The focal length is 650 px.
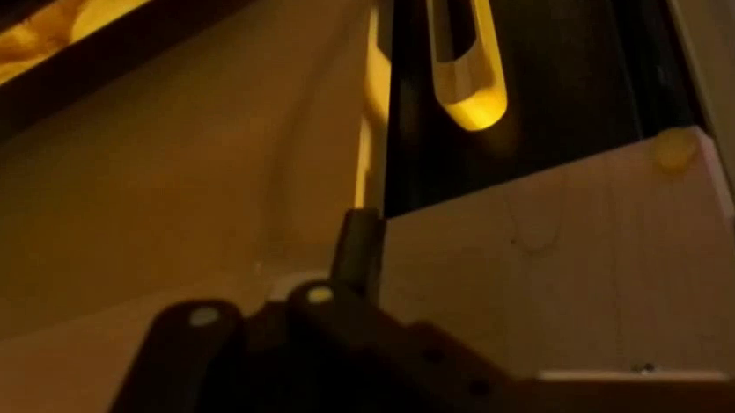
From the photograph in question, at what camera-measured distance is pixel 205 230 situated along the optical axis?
0.322m

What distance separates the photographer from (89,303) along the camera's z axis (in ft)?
1.174

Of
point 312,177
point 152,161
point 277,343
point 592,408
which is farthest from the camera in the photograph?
point 152,161

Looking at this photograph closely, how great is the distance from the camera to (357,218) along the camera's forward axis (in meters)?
0.148

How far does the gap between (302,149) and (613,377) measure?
22.5 cm

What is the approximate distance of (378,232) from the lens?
0.157 m

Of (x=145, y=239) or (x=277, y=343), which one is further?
(x=145, y=239)

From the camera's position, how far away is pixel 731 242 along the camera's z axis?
0.452ft

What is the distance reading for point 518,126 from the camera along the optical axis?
0.260 m

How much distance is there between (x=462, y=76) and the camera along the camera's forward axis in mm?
261

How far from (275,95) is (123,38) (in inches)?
8.45

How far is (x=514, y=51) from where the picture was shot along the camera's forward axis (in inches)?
11.04

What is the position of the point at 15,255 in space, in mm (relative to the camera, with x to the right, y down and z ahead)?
(-219, 30, 434)

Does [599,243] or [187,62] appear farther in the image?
[187,62]

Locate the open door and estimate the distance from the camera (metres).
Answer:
[565, 278], 0.153 metres

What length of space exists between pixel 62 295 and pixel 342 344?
32.3 centimetres

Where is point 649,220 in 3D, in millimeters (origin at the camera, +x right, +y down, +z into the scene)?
(68, 4, 149)

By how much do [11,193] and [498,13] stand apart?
369mm
